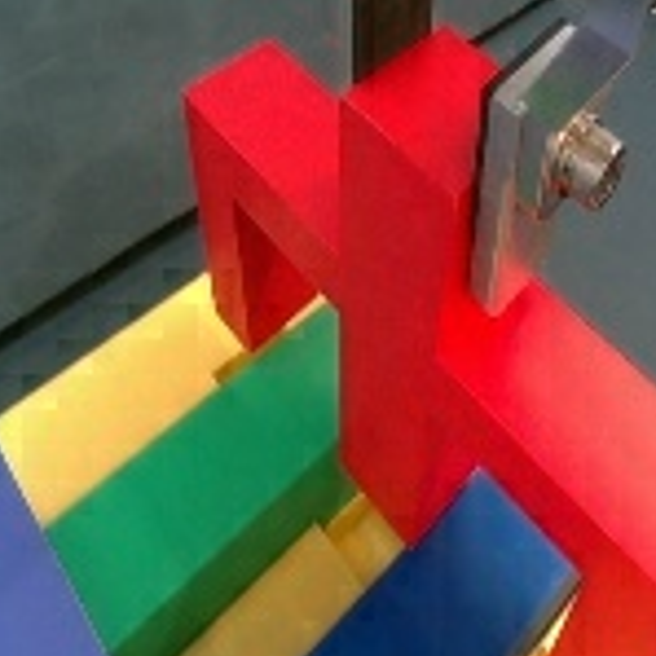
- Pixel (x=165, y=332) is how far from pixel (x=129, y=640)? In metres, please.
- 0.107 m
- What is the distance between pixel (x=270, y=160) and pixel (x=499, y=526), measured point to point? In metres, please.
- 0.104 m
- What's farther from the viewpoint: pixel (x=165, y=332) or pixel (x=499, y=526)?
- Pixel (x=165, y=332)
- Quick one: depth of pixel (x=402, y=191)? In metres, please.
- 0.130 m
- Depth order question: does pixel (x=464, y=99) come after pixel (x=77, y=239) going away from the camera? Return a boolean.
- False
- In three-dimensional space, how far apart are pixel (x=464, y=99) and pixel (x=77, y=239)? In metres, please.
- 0.268 m
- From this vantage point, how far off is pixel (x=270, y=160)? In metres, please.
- 0.175 m
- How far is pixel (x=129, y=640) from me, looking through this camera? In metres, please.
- 0.190 m
